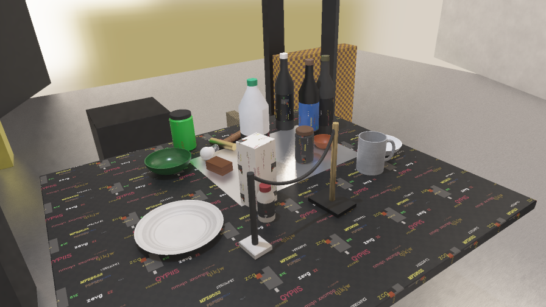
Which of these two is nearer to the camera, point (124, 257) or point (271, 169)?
point (124, 257)

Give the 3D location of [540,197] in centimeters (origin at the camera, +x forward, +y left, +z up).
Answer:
(236.1, -173.4, -28.3)

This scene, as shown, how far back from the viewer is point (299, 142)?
1187 millimetres

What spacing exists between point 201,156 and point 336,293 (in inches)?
27.46

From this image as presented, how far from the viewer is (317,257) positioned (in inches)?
32.42

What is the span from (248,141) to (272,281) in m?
0.355

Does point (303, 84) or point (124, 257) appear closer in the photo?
point (124, 257)

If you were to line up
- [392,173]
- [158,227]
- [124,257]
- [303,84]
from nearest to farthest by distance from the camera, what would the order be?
1. [124,257]
2. [158,227]
3. [392,173]
4. [303,84]

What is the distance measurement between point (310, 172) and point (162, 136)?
2050mm

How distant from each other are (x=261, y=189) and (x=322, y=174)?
308mm

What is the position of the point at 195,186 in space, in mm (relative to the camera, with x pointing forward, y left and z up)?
(1118, 239, -100)

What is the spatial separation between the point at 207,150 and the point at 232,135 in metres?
0.169

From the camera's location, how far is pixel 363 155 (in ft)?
3.688

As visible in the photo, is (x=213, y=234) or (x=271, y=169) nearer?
(x=213, y=234)

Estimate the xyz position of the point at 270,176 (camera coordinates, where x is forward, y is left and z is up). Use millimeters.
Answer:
(979, 7, -63)

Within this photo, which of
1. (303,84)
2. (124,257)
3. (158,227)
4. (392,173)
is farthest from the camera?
(303,84)

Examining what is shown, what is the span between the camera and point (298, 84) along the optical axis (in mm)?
2931

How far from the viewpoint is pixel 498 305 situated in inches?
63.99

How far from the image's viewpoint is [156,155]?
4.082 ft

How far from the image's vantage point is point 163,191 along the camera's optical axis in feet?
3.595

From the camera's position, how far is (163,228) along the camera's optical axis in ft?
3.049

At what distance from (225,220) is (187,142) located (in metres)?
0.456

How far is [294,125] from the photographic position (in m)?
1.502
